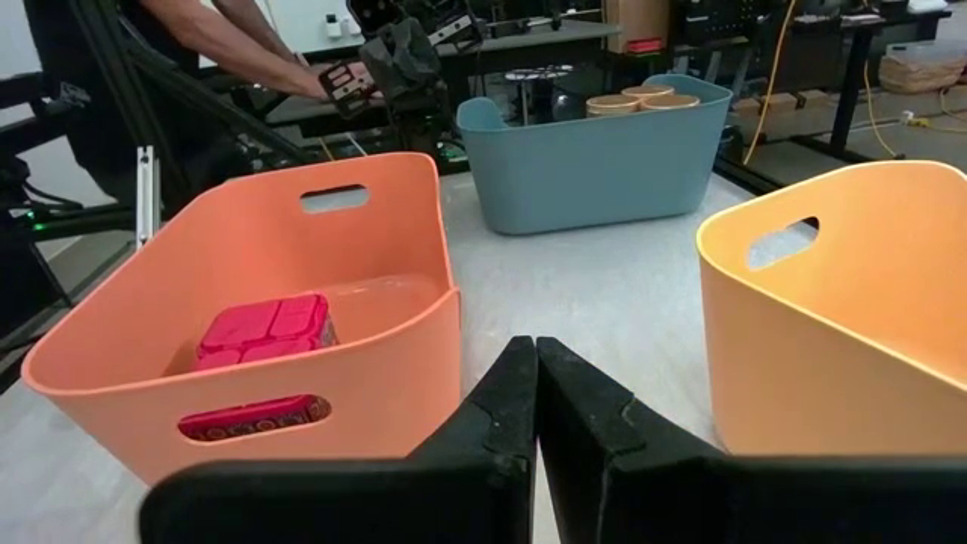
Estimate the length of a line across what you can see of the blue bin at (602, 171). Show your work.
Actual span ~ 23.7 cm
Edges: (473, 169), (719, 138)
Apparent span = sqrt((719 - 473)**2 + (169 - 138)**2) = 248 px
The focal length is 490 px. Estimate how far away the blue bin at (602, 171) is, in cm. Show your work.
Distance from the camera = focal length * actual span / apparent span = 490 * 23.7 / 248 = 46.8 cm
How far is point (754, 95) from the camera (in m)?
3.22
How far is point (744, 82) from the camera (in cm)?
287.9
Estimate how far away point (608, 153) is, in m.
0.45
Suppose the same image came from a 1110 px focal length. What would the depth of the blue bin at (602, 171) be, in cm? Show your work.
Distance from the camera = focal length * actual span / apparent span = 1110 * 23.7 / 248 = 106.1 cm
